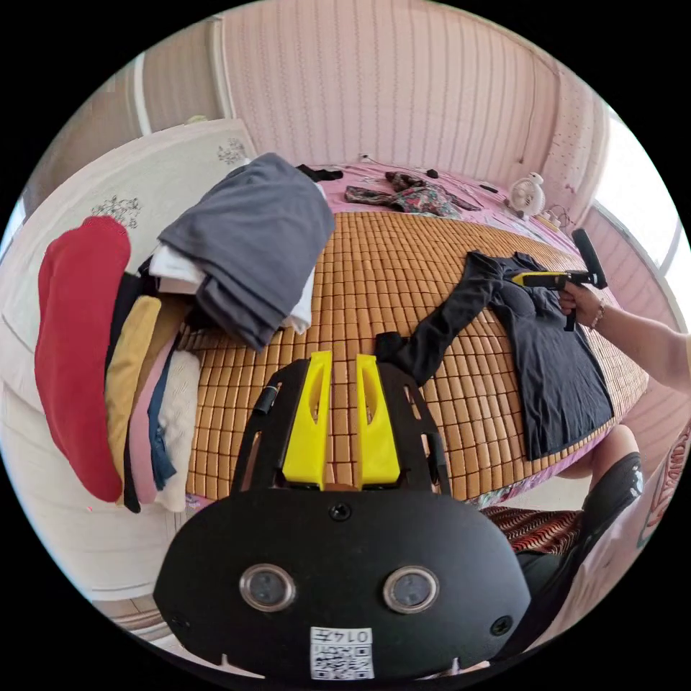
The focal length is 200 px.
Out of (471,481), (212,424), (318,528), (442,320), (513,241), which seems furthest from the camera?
(513,241)

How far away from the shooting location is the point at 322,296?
49.7cm

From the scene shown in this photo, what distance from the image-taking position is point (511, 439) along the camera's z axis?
0.300 metres

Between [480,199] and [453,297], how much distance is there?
129.0cm

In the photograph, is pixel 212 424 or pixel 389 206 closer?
pixel 212 424

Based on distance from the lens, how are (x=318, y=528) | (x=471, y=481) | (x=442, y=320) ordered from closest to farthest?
(x=318, y=528) → (x=471, y=481) → (x=442, y=320)

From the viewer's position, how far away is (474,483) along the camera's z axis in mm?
271

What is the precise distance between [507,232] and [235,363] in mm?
1323

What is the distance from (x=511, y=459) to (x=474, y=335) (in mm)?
284

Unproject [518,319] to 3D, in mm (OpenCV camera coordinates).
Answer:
(459, -93, 427)

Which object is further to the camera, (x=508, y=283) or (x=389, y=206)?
(x=389, y=206)

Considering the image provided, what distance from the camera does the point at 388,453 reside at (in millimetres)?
68

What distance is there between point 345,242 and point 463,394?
0.582 m

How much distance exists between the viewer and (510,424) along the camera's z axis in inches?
12.40

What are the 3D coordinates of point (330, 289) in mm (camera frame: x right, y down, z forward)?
(-48, -166, 507)

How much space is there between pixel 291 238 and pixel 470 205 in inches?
48.50

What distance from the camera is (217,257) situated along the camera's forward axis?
0.212 meters

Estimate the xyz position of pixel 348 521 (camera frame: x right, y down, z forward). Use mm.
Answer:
(0, 46, 44)

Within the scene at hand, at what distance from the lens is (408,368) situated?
0.370 metres

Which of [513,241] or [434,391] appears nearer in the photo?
[434,391]

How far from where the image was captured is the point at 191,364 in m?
0.340

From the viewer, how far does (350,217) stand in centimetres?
73.3

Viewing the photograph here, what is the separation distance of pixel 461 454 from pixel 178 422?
53.2cm
